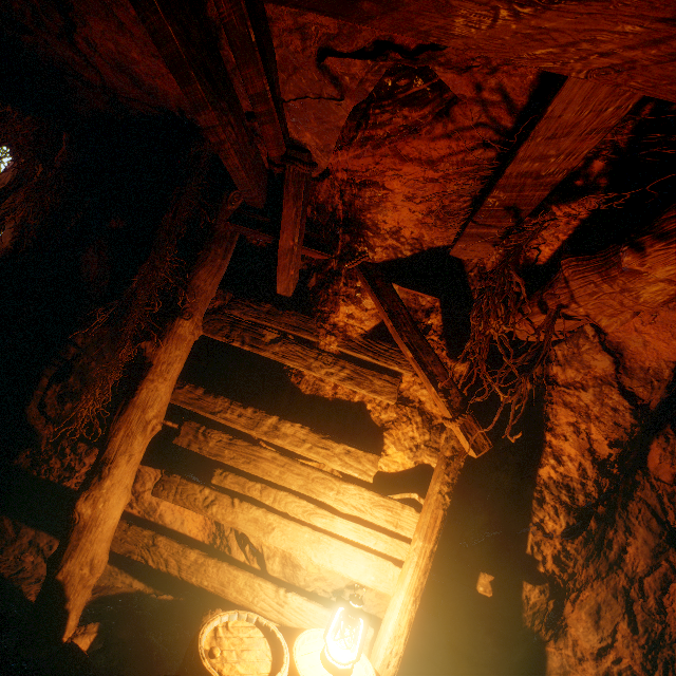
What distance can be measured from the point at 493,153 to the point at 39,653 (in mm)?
4843

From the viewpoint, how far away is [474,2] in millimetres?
1025

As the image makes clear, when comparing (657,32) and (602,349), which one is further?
(602,349)

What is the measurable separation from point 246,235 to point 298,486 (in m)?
2.38

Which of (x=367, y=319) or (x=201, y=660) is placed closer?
(x=201, y=660)

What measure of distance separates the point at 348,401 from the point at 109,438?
6.72 feet

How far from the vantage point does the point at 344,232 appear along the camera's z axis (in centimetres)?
284

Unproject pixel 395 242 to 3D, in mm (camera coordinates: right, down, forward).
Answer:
(464, -771, 2727)

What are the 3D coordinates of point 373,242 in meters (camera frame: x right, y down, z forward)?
(0.29, -0.77, 2.73)

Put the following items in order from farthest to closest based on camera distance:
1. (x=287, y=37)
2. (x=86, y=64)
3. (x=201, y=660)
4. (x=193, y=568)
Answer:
(x=193, y=568), (x=86, y=64), (x=201, y=660), (x=287, y=37)

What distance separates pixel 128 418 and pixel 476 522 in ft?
10.3

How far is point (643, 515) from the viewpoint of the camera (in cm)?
309

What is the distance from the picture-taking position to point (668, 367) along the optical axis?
2643mm

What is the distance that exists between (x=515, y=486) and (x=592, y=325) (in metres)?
1.56

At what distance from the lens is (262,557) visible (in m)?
3.35

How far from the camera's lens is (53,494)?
3475mm

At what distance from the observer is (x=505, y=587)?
3.07 m

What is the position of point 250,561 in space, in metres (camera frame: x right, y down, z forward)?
(-0.87, 2.22, 3.37)

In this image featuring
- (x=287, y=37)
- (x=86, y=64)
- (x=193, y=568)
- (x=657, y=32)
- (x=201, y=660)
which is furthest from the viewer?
(x=193, y=568)

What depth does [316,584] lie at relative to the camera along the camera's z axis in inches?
132

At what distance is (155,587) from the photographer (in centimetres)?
360

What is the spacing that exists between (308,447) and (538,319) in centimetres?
209

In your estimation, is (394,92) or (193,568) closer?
(394,92)
